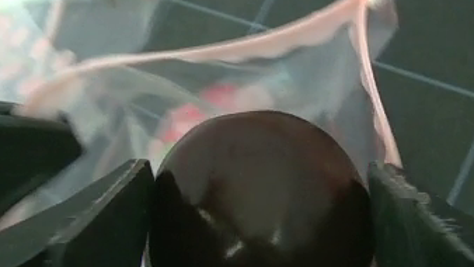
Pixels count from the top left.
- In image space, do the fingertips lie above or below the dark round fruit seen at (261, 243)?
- The fingertips appear above the dark round fruit seen at (261, 243) in the picture.
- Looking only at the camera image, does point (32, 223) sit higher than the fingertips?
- No.
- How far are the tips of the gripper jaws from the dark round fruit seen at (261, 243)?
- The fingertips are 1.0 inches from the dark round fruit seen at (261, 243).
